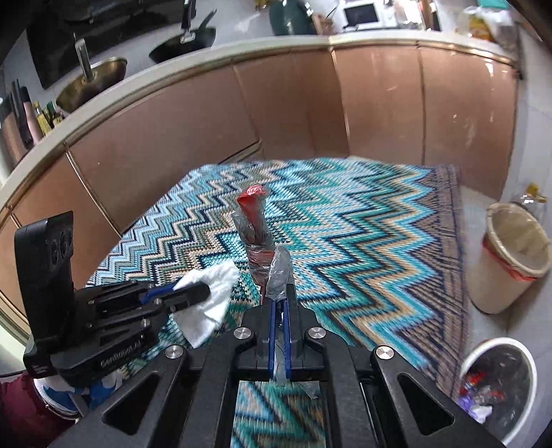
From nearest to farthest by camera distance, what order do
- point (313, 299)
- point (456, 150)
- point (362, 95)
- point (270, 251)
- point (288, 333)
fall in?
point (288, 333)
point (270, 251)
point (313, 299)
point (456, 150)
point (362, 95)

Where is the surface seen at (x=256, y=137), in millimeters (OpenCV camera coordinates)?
(-71, -314, 747)

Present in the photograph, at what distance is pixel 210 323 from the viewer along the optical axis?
169 mm

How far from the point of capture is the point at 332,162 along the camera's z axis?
0.36m

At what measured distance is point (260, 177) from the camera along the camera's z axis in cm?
40.7

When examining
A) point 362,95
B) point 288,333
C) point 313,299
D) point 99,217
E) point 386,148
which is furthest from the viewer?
point 386,148

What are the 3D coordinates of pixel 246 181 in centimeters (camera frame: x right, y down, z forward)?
(-5.6, -8.1, 41.1)

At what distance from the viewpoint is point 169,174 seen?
0.58 meters

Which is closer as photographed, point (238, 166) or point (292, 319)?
point (292, 319)

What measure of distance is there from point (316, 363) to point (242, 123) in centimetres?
74.9

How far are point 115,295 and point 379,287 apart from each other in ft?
0.80

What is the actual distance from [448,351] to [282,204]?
0.922 ft

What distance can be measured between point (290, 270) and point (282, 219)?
7.18 inches

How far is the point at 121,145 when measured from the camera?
451 millimetres

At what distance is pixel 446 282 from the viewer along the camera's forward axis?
0.507ft

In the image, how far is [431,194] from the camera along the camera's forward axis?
24.3 cm

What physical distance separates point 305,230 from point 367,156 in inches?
41.44

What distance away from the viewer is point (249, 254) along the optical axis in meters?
0.14

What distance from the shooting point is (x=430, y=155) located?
81.9 centimetres

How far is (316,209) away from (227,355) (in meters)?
0.25

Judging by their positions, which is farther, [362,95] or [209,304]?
[362,95]

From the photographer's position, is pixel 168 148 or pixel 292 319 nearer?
pixel 292 319

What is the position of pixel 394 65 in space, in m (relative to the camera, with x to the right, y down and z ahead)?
(0.513, -0.708, 0.665)
